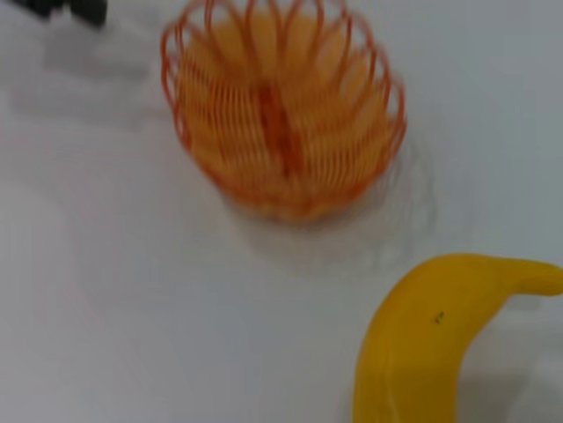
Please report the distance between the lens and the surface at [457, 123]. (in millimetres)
333 mm

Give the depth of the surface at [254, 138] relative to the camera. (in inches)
12.5 in

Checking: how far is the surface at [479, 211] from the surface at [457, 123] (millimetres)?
68 mm

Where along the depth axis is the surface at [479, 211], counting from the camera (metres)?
0.292 m

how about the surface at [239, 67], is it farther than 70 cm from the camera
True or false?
false

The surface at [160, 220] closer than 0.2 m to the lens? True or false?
false

